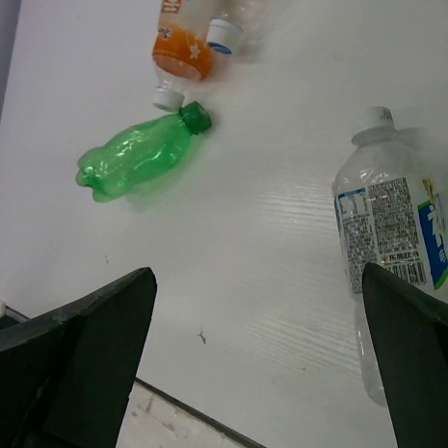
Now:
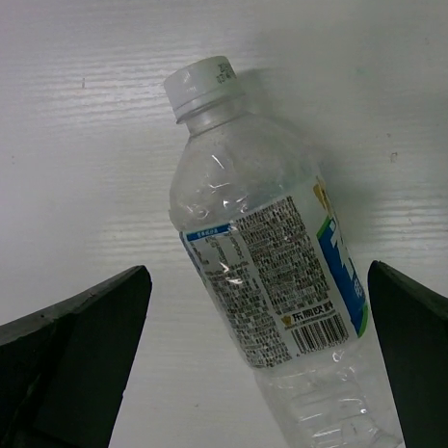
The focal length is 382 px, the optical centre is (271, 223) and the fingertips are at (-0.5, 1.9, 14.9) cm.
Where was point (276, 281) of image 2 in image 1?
[384, 230]
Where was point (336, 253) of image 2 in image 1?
[430, 224]
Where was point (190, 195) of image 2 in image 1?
[347, 173]
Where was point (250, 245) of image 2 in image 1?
[374, 204]
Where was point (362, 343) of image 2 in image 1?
[438, 295]
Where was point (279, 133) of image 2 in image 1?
[412, 152]
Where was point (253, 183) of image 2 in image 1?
[385, 168]
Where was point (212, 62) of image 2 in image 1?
[379, 108]
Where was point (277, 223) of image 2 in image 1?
[393, 191]
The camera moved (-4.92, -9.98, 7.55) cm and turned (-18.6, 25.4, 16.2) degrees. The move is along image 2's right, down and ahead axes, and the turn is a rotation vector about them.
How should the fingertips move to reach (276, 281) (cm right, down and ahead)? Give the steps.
In image 1: (384, 230)
Lens distortion: small
Corrected for the turn = (384, 230) rotated by (18.6, -25.4, -16.2) degrees = (192, 95)
Disparity in y = 95 - 281 = -186 px
Pixels from centre = 95 - 223 = -128 px
Depth = (focal length · move down - pixels from centre · move ahead) / disparity = (382 · (-9.98) - (-128) · 7.55) / (-186) = (-3812.36 - (-966.4)) / (-186) = -2845.96 / (-186) = 15.3 cm
Right of the camera = (x - centre x) · depth / focal length = (276 - 271) · 15.3 / 382 = 0.2 cm
Down from the camera = (y - centre y) · depth / focal length = (281 - 223) · 15.3 / 382 = 2.3 cm
Offset = (right, down, depth) - fingertips = (0.2, 2.3, 15.3) - (-0.5, 1.9, 14.9) = (0.7, 0.4, 0.4) cm
Between the fingers? yes
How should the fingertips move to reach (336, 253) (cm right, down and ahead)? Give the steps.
In image 1: (430, 224)
Lens distortion: small
Corrected for the turn = (430, 224) rotated by (18.6, -25.4, -16.2) degrees = (234, 79)
Disparity in y = 79 - 253 = -174 px
Pixels from centre = 79 - 223 = -144 px
Depth = (focal length · move down - pixels from centre · move ahead) / disparity = (382 · (-9.98) - (-144) · 7.55) / (-174) = (-3812.36 - (-1087.2)) / (-174) = -2725.16 / (-174) = 15.7 cm
Right of the camera = (x - centre x) · depth / focal length = (336 - 271) · 15.7 / 382 = 2.7 cm
Down from the camera = (y - centre y) · depth / focal length = (253 - 223) · 15.7 / 382 = 1.2 cm
Offset = (right, down, depth) - fingertips = (2.7, 1.2, 15.7) - (-0.5, 1.9, 14.9) = (3.2, -0.7, 0.8) cm
Between the fingers? maybe
